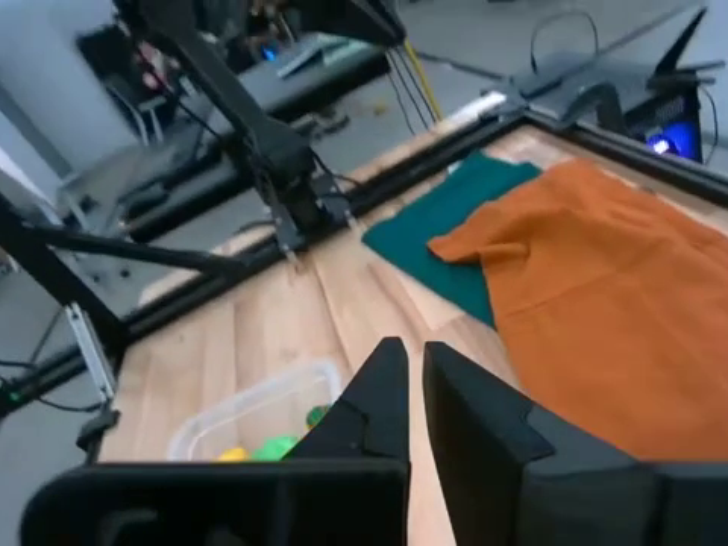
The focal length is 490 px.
How far off is point [217, 445] from whoever took this picture? Answer in cm. 47.2 centimeters
How far off is point [649, 367] from whoever took this picture? Answer in cm. 37.1 centimeters
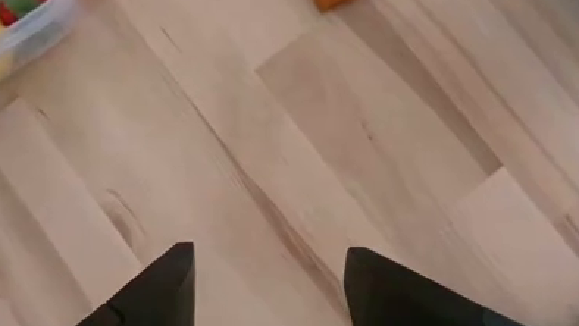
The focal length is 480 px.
How far off is point [532, 81] from whoever took this picture? Answer in cm. 34.9 centimeters
How far off is point [143, 68] from whoever took this picture? Answer in cm. 32.2 centimeters
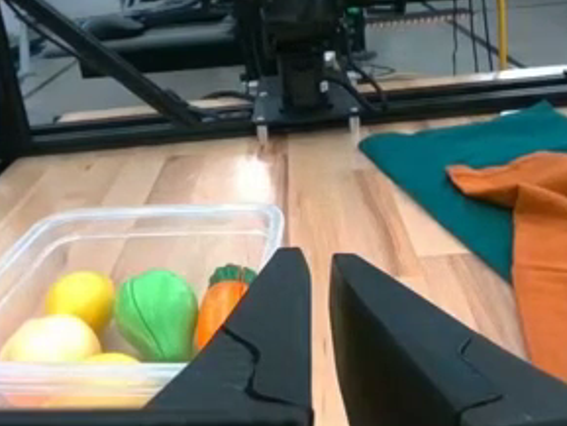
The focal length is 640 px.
How far off is point [201, 289] from whoever took this picture? Answer in cm. 45.6 centimeters
How far off is point [157, 226] from whoever took this picture? Answer in cm. 44.3 centimeters
